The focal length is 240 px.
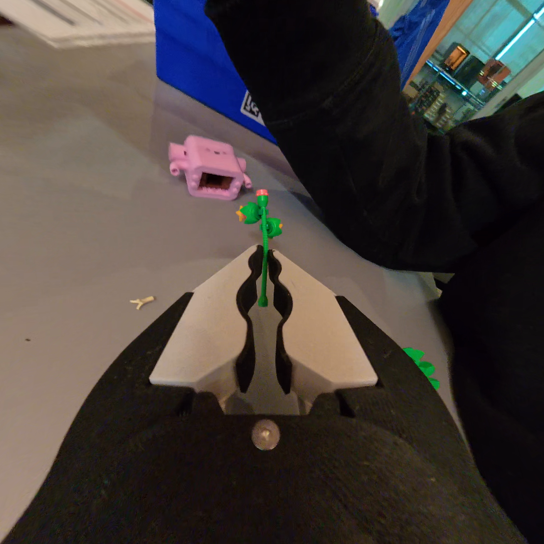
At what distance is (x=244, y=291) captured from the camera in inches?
3.91

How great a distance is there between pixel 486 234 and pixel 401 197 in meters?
0.104

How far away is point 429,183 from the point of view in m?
0.250

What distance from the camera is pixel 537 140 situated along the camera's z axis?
0.688ft

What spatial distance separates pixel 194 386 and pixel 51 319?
11.9cm

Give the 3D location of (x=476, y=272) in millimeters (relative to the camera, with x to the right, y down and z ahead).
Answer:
(217, 1, 253)

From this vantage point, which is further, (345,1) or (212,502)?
(345,1)

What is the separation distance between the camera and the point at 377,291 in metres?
0.274

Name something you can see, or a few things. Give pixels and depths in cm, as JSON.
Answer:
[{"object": "black sleeve", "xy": [338, 129], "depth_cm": 17.4}, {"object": "pink block pot", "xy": [209, 168], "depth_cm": 20.4}, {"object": "desk", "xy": [79, 235], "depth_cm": 15.8}, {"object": "blue bin", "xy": [195, 58], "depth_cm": 28.6}, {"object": "green flower stem", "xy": [264, 235], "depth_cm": 14.1}]

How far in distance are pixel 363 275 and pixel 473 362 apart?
13.5 centimetres

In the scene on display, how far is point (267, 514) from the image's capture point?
0.131 feet

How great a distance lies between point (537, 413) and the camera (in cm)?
18.7

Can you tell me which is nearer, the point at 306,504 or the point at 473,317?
the point at 306,504

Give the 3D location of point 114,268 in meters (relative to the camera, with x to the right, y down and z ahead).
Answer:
(-0.106, -0.003, 0.157)

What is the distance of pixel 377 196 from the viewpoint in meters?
0.235

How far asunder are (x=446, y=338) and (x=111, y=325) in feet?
1.112

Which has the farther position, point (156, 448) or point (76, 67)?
point (76, 67)

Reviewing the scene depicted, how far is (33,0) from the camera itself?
0.921 ft
